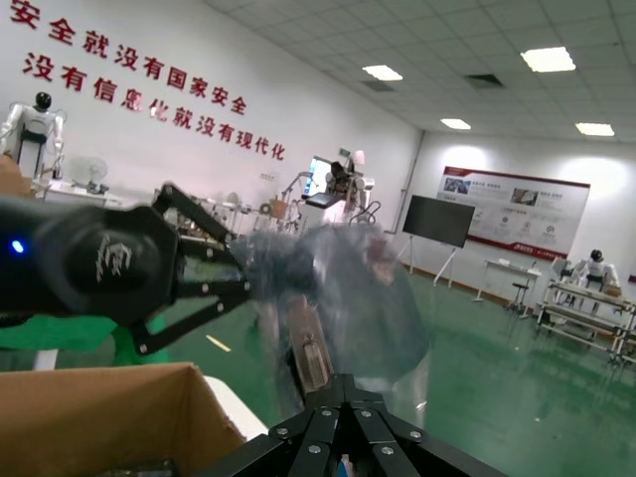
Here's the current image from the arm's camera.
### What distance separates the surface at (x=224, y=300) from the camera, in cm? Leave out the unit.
28.5

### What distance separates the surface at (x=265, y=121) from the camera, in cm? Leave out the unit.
633.1

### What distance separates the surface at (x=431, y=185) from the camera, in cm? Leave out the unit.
787.2

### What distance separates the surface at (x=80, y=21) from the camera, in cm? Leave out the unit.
474.5

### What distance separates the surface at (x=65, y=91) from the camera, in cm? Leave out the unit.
483.2

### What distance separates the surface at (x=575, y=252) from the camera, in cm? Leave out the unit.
612.7

